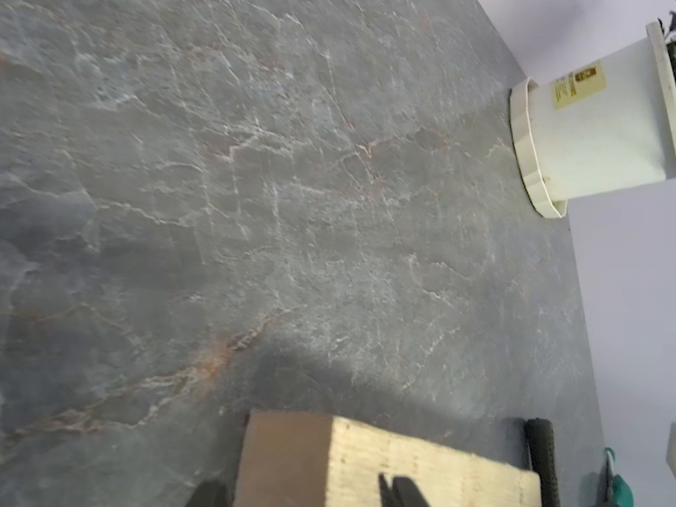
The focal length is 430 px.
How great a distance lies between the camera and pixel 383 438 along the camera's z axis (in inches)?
5.63

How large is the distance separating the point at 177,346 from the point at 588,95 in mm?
490

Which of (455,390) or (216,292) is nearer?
(216,292)

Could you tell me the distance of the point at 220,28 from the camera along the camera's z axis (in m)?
0.173

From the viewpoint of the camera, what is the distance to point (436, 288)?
0.960 feet

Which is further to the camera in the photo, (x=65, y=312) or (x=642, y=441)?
(x=642, y=441)

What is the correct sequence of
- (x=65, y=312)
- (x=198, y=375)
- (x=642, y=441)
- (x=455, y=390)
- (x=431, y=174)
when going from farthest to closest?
(x=642, y=441)
(x=431, y=174)
(x=455, y=390)
(x=198, y=375)
(x=65, y=312)

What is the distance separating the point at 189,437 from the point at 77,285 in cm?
5.6

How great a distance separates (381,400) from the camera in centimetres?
22.0

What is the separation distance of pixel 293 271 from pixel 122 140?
0.082m

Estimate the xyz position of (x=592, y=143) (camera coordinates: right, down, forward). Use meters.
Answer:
(0.264, -0.108, 0.487)

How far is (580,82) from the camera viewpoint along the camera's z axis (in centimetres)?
48.9

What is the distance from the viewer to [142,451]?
120mm

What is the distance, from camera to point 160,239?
13.5cm

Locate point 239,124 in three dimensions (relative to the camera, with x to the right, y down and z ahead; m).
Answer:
(-0.040, -0.049, 0.173)

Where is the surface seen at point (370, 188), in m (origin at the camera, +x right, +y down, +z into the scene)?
(0.017, -0.034, 0.246)

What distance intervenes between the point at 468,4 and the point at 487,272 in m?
0.272

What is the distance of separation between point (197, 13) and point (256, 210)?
2.93 inches

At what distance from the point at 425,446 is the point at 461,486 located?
3.2 centimetres

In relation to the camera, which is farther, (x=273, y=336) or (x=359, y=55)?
(x=359, y=55)

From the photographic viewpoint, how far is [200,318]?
0.468ft

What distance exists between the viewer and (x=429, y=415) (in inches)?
10.10

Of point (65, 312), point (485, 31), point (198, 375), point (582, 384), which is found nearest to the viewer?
point (65, 312)
